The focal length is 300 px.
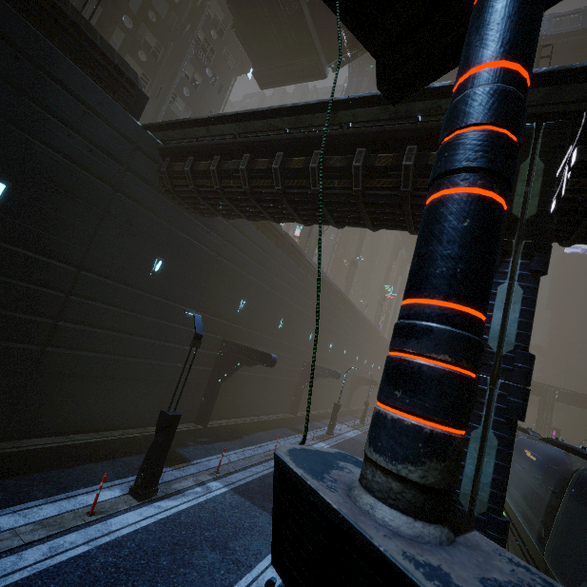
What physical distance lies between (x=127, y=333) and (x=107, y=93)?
9.10 metres

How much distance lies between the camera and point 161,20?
23.1 metres

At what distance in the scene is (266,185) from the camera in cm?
1013

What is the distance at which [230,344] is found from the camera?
1768 cm

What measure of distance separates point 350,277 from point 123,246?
39.9 m

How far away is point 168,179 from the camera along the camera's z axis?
1229cm

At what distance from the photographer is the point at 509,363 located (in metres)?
5.90

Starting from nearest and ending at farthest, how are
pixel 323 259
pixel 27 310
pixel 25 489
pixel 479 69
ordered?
pixel 479 69, pixel 25 489, pixel 27 310, pixel 323 259

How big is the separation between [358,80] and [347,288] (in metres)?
27.5

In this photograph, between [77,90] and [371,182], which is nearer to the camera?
[371,182]

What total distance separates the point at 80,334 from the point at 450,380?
1329cm

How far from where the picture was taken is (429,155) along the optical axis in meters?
7.56

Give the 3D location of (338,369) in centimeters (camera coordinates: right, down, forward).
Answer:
(560, 948, 3775)

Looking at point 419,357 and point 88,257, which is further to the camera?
point 88,257

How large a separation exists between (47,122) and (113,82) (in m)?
3.16

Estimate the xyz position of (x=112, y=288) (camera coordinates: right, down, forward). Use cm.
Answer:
(-702, -18, 1195)

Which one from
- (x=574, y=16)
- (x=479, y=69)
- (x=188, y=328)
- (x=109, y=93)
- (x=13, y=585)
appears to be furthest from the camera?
(x=574, y=16)

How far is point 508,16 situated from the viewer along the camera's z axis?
1117 millimetres

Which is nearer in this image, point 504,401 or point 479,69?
point 479,69

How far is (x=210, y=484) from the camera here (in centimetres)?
1109

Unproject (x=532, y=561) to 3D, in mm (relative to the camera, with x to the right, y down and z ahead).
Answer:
(7067, 7935, 8854)

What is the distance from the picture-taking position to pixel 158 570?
265 inches

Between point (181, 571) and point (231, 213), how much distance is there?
38.2ft
